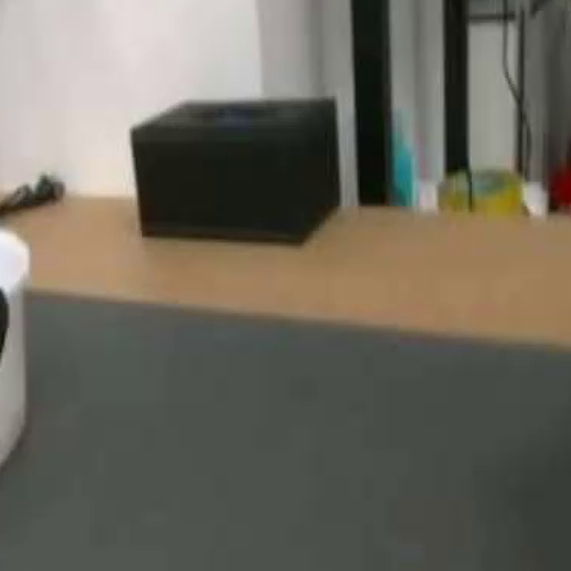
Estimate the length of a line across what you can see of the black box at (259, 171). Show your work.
True size ≈ 22.6 cm
Endpoints: (137, 174), (338, 170)
Size in the image = sqrt((338 - 137)^2 + (174 - 170)^2) = 201 px
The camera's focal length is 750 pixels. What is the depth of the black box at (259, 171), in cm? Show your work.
Distance = focal length * true size / size in the image = 750 * 22.6 / 201 = 84.3 cm
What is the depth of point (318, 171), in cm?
80.7
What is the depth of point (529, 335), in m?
0.565
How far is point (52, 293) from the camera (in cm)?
75.6
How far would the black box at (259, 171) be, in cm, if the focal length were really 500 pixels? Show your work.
Distance = focal length * true size / size in the image = 500 * 22.6 / 201 = 56.2 cm
